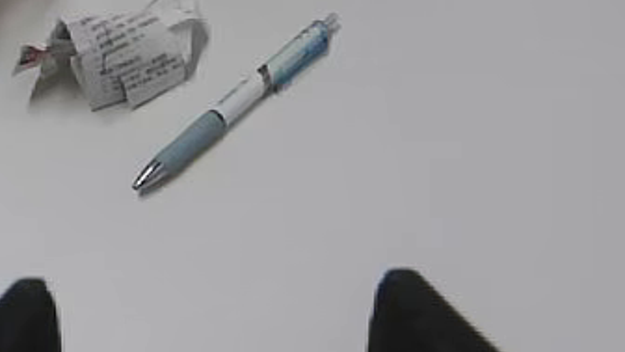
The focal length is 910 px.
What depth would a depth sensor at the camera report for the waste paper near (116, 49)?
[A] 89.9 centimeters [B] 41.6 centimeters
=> B
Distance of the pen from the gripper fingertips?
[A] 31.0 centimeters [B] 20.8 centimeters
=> A
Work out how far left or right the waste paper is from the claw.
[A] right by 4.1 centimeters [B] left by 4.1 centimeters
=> B
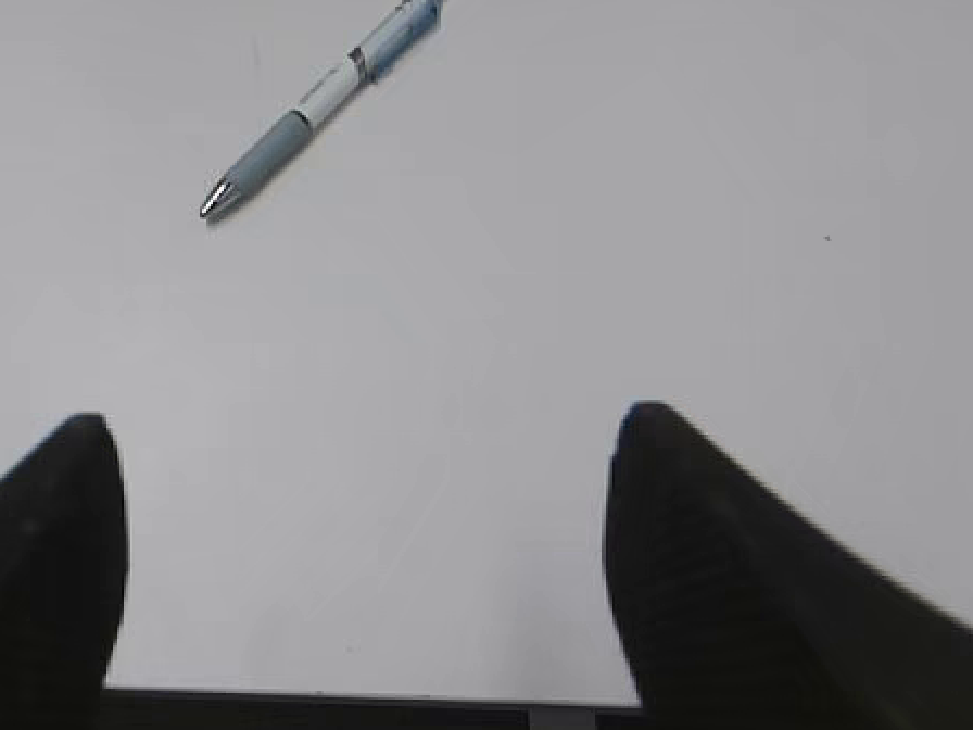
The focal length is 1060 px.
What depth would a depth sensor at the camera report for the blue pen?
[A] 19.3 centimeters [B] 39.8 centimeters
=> B
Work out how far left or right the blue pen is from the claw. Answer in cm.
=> Left by 1.1 centimeters
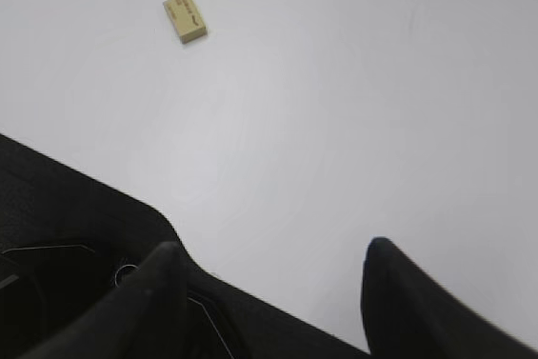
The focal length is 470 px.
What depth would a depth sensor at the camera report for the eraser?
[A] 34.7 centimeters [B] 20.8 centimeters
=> A
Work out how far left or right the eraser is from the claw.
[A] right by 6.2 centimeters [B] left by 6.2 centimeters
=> B
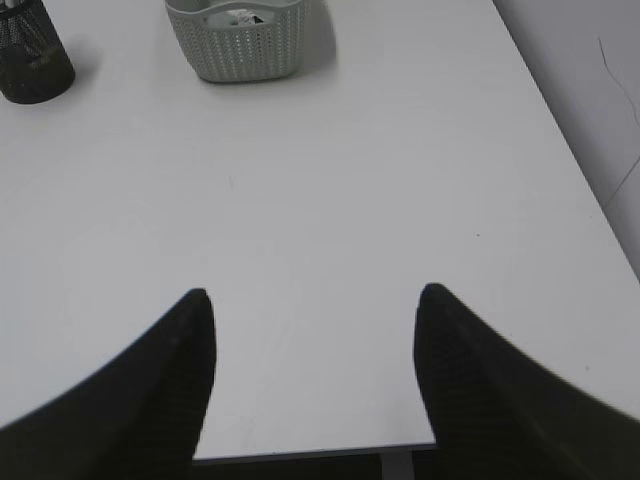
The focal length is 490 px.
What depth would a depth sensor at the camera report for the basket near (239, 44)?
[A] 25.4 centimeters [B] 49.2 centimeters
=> B
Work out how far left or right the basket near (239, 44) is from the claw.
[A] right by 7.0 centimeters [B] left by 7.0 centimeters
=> B
